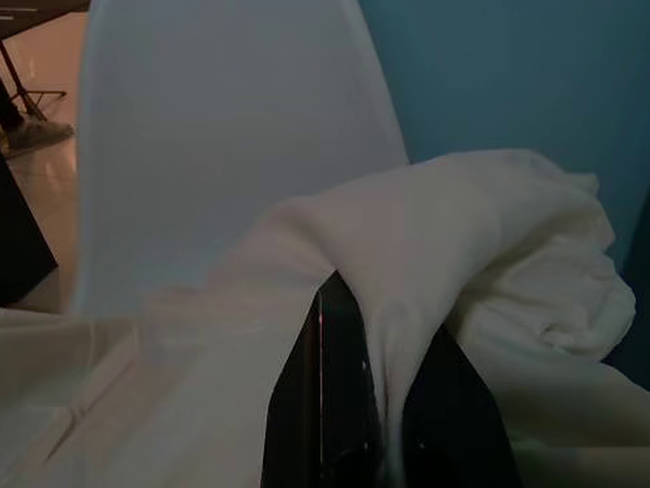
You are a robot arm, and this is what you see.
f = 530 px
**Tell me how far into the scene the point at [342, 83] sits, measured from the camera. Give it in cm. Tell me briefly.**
Around 39.2 cm.

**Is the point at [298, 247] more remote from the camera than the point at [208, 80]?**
No

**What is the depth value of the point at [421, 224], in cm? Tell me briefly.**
That's 9.6 cm.

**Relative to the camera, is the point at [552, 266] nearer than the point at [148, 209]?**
Yes

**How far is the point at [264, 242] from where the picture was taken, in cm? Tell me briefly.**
Around 13.0 cm.

